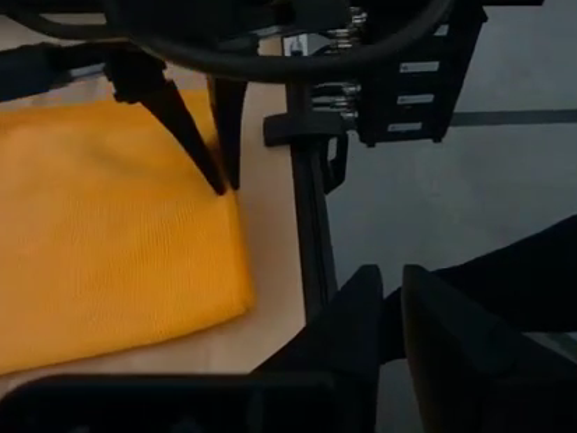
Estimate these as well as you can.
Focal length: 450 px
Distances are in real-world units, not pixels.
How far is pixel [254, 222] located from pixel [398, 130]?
Around 33.5 centimetres, point to point.

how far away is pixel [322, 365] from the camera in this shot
Somewhere near 6.1 centimetres.

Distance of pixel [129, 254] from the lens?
Roughly 28.5 centimetres.

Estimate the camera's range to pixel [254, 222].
It's roughly 30.0 centimetres from the lens.

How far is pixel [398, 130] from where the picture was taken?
I'd estimate 56.9 centimetres.

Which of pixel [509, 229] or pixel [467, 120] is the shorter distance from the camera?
Pixel [509, 229] is nearer the lens.

